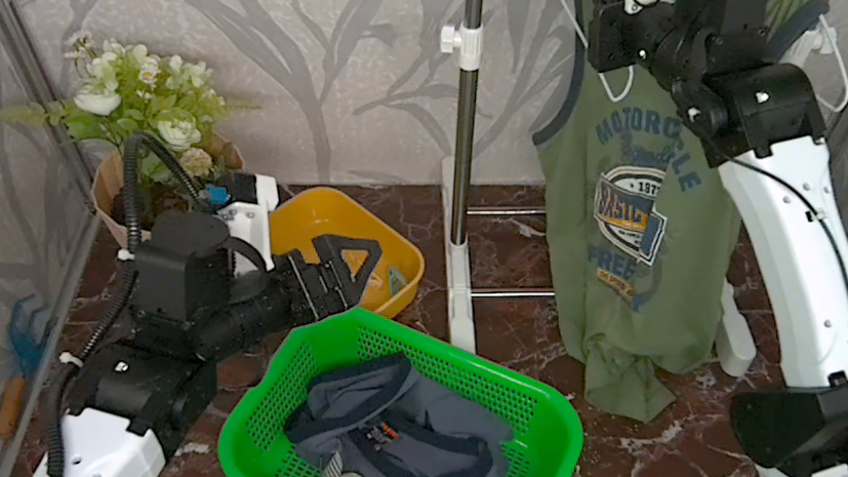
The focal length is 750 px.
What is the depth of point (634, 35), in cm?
67.0
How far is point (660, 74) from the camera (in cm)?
64.2
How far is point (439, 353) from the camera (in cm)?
93.1
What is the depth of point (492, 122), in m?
1.18
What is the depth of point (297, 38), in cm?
106.5
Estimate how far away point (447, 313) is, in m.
1.04
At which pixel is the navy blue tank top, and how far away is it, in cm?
(426, 469), 81.4 cm
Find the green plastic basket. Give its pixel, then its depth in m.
(541, 426), 0.885 m
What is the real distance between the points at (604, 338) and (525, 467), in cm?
18.6
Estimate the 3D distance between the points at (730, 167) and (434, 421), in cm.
46.3
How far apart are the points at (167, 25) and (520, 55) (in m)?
0.50
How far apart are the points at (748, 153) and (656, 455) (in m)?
0.51
